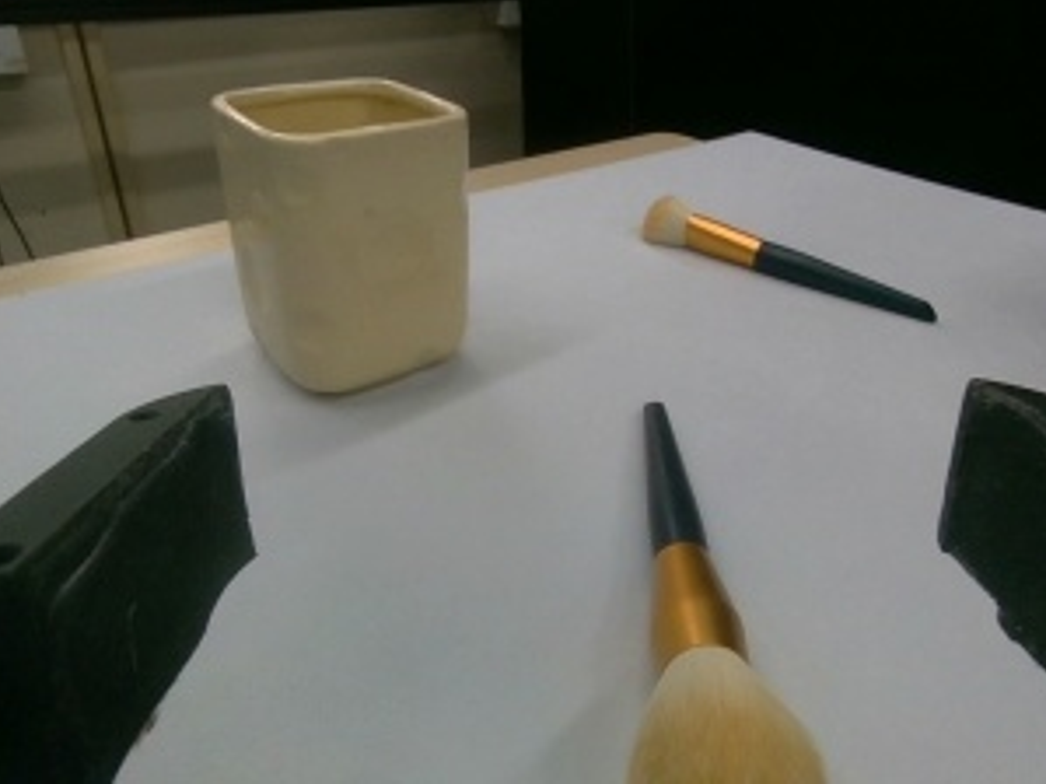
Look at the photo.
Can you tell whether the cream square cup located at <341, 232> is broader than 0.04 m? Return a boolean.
True
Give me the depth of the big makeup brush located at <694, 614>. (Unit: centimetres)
19.3 cm.
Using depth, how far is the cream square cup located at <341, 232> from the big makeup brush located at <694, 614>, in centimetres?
17.5 cm.
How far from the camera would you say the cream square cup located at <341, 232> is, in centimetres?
27.3 cm.
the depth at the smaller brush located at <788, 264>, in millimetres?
422 mm.
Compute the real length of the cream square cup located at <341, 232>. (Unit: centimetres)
13.3 cm.
